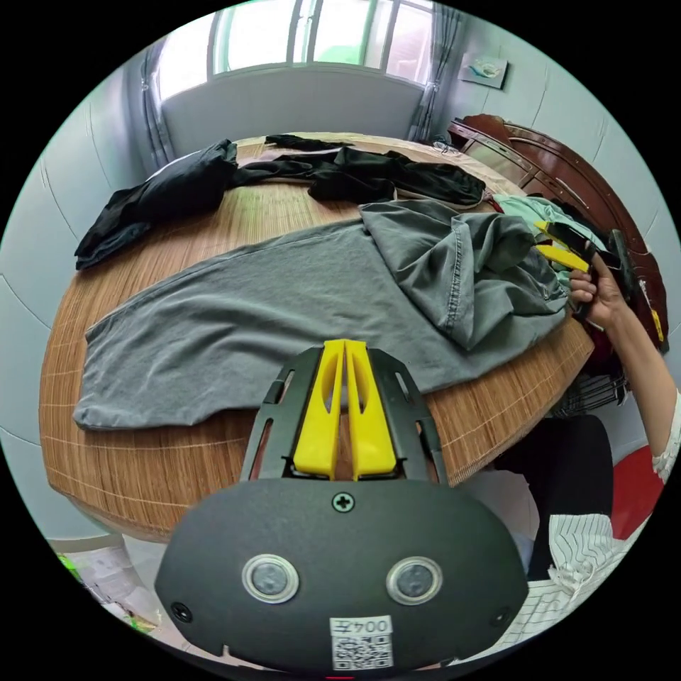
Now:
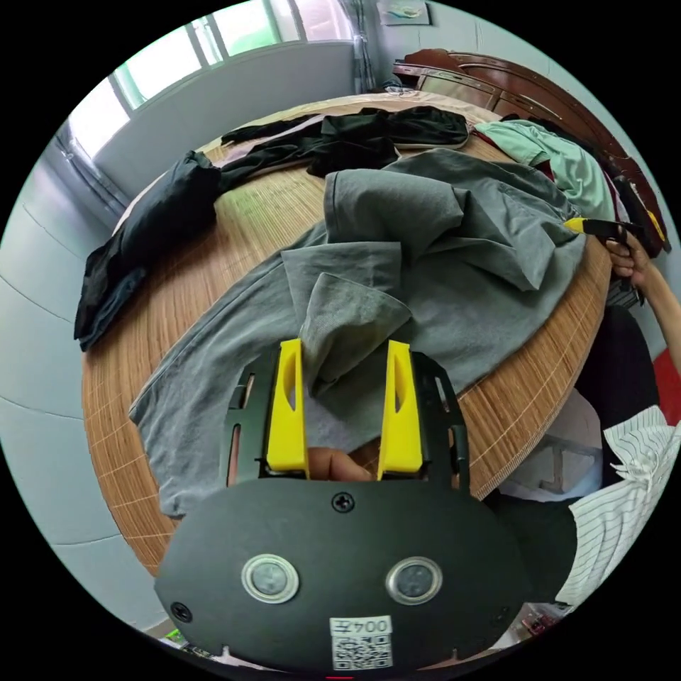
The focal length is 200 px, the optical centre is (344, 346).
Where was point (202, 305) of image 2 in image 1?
[174, 269]
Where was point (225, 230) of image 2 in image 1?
[219, 218]
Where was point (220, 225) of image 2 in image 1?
[219, 212]
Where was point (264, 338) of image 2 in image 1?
[197, 307]
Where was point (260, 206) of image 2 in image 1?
[255, 208]
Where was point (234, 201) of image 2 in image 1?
[240, 196]
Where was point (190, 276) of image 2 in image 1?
[178, 244]
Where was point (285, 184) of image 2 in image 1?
[285, 196]
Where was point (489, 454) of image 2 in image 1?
hidden
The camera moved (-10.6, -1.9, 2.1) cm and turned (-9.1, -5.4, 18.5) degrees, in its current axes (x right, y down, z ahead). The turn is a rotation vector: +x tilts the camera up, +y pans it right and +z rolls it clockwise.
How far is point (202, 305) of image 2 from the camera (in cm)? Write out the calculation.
Same point in image 1: (174, 269)
Lens distortion: too large to triangulate
Depth by eye ≈ 27.5 cm
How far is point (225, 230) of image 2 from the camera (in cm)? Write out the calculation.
Same point in image 1: (219, 218)
Lens distortion: too large to triangulate
Depth by eye ≈ 32.0 cm
